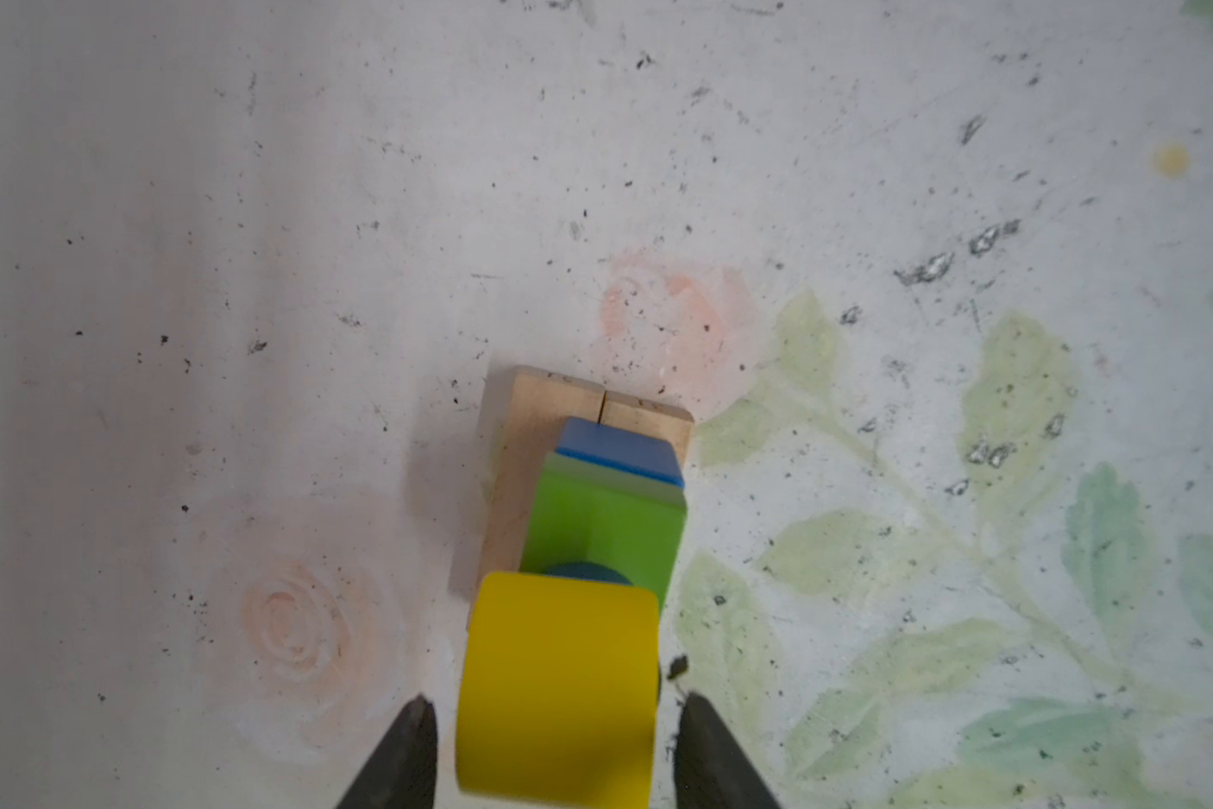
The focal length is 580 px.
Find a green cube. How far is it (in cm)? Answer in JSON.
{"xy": [610, 519], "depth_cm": 11.4}
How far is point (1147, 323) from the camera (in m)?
0.152
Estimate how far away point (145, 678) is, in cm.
20.4
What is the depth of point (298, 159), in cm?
16.7
